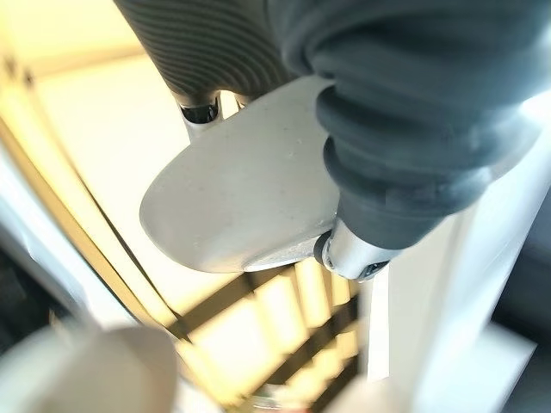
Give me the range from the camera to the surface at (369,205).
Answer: The camera is 7.4cm from the surface at (369,205).
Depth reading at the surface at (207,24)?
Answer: That's 6.6cm.
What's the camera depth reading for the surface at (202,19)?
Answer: Somewhere near 6.5cm.
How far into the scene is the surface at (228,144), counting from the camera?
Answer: It's roughly 8.8cm from the lens.
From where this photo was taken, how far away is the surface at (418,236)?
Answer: Depth: 8.6cm.
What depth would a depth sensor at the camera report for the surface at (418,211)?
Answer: It's roughly 7.2cm from the lens.
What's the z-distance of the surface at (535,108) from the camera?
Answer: Estimated at 6.1cm.
